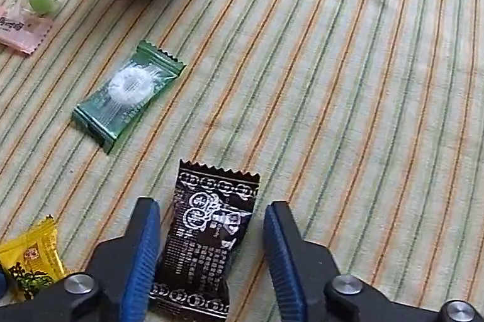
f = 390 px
- Would moving the black snack packet at (213, 199) a bit to the right, as the camera sees it, bring it sideways closer to the yellow candy at (28, 259)?
Options: yes | no
- no
- If you convert top-origin pixel y to y-up coordinates using y' = height - y, which has the smaller y', the black snack packet at (213, 199) or the yellow candy at (28, 259)?
Options: the black snack packet | the yellow candy
- the yellow candy
